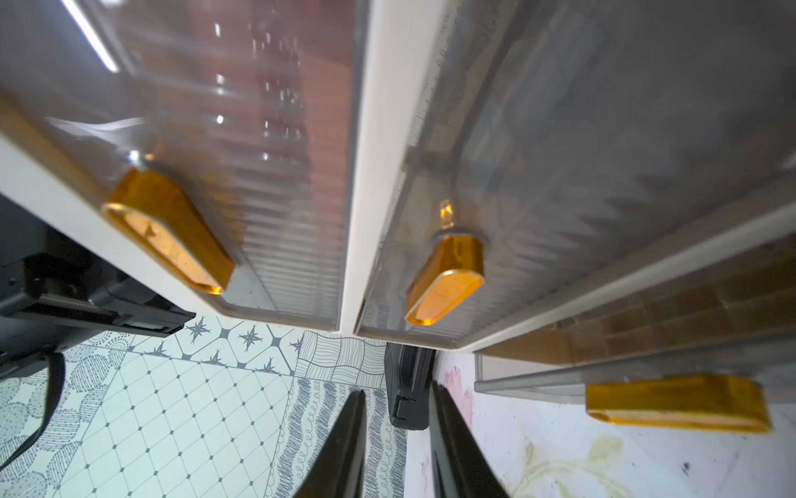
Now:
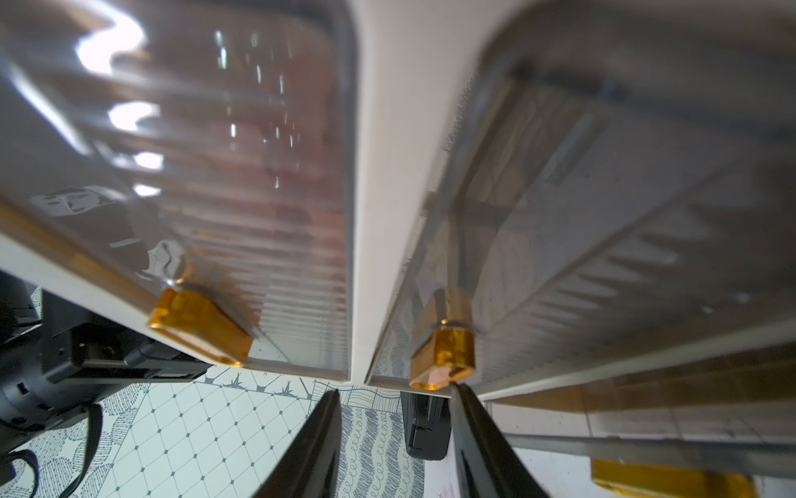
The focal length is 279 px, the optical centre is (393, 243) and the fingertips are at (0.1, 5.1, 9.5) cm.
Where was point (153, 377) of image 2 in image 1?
[123, 325]
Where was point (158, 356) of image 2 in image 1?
[129, 298]
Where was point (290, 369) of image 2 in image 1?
[275, 317]
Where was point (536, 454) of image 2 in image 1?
[520, 407]
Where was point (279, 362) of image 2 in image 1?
[264, 309]
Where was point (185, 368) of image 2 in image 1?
[160, 318]
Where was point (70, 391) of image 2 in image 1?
[26, 334]
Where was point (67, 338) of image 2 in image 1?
[19, 267]
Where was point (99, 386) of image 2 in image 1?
[60, 330]
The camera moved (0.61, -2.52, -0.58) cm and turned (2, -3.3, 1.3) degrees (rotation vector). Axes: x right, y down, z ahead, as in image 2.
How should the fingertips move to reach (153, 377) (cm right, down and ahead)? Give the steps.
In image 1: (123, 325)
Lens distortion: small, but non-square pixels can throw off triangulation
Depth ~ 17.5 cm
Right of the camera ~ -15.1 cm
Down from the camera ~ 7.9 cm
Offset = (right, down, depth) - fingertips = (-15.1, 7.9, 17.5) - (0.1, 5.1, 9.5) = (-15.2, 2.8, 8.0) cm
Would the fingertips close on that exact spot? no
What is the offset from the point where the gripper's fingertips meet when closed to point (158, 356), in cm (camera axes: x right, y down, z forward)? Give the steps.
In image 1: (129, 298)
Lens distortion: small, but non-square pixels can throw off triangulation
Depth ~ 15.9 cm
Right of the camera ~ -13.4 cm
Down from the camera ~ 6.0 cm
Offset = (right, down, depth) - fingertips = (-13.4, 6.0, 15.9) - (0.1, 5.1, 9.5) = (-13.5, 0.9, 6.4) cm
Would the fingertips close on that exact spot? no
